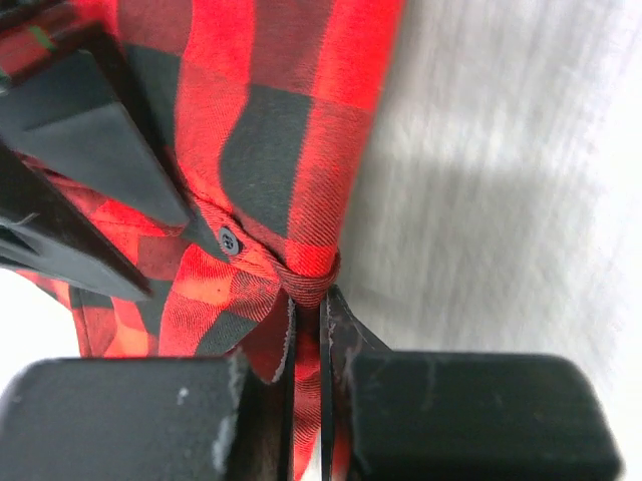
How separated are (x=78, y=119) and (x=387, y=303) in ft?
0.466

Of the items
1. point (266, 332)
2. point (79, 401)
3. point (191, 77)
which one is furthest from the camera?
point (191, 77)

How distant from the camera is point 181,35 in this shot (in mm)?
147

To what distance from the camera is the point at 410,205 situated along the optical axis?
0.136 metres

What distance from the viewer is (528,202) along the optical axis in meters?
0.116

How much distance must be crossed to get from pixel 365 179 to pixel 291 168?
0.106 ft

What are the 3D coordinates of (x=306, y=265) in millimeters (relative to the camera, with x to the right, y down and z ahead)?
(-5, 7, 123)

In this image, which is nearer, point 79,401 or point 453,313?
point 79,401

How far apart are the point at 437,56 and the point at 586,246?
0.230 feet

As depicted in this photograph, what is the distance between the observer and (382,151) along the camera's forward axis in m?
0.136

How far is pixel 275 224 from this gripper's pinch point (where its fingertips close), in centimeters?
3.5

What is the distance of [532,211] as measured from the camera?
116 mm

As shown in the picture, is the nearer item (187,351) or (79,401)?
(79,401)

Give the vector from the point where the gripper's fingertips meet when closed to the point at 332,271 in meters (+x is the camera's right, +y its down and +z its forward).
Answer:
(0.007, -0.009, -0.020)

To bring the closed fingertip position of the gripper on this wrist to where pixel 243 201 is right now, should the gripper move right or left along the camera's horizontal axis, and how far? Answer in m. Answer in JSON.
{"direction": "left", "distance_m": 0.024}

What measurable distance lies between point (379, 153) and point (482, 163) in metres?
0.034

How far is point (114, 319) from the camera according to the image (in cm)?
23.4

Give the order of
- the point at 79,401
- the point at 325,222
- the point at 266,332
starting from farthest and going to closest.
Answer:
the point at 325,222, the point at 266,332, the point at 79,401

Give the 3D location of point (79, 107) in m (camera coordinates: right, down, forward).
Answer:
(-0.095, -0.053, 0.153)

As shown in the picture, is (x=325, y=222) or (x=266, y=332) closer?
(x=266, y=332)

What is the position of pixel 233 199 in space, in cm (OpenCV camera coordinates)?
(-3.2, -1.5, 14.1)

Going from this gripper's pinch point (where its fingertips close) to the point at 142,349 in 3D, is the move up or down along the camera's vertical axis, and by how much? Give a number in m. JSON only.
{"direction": "down", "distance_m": 0.043}

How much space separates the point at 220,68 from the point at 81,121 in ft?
0.207

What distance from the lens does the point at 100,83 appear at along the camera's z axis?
147 mm

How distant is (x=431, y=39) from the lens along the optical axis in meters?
0.117

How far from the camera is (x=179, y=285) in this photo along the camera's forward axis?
0.185m

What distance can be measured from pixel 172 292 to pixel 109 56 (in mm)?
104
